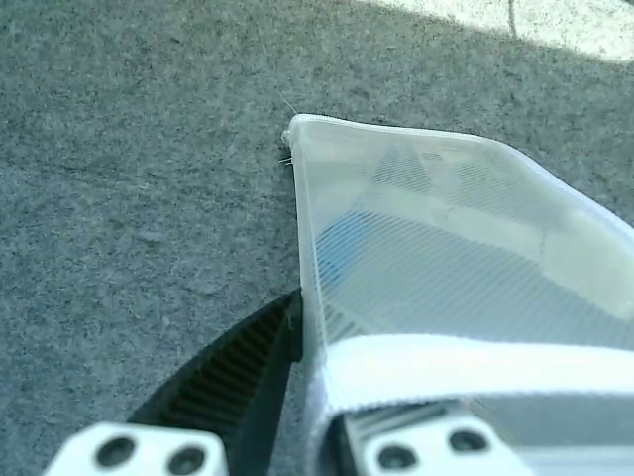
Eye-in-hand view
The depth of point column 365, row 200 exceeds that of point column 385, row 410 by 5.8 in.
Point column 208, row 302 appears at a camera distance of 10.9 in.
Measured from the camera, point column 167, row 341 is 10.9 in away.
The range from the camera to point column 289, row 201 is 11.0 in.
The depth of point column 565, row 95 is 11.3 in.
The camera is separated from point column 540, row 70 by 11.2 in.
